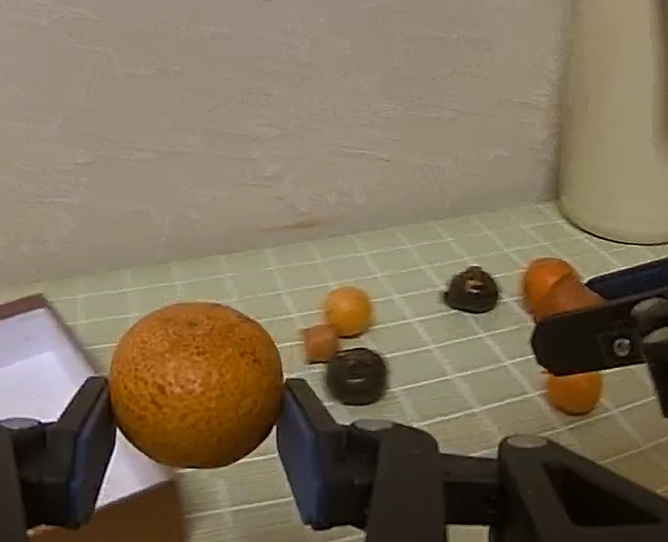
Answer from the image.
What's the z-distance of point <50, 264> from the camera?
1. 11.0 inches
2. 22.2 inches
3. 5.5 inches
2
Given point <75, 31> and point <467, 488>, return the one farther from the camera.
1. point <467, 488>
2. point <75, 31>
2
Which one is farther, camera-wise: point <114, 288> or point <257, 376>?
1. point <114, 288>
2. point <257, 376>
1
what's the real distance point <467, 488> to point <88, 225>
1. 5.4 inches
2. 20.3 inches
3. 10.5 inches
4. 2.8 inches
2
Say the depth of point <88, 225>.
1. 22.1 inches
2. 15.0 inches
1
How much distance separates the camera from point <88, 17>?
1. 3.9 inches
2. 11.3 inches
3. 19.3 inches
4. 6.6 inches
3
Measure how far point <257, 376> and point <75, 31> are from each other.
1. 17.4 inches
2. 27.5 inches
1
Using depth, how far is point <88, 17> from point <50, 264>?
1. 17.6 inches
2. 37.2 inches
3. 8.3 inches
3
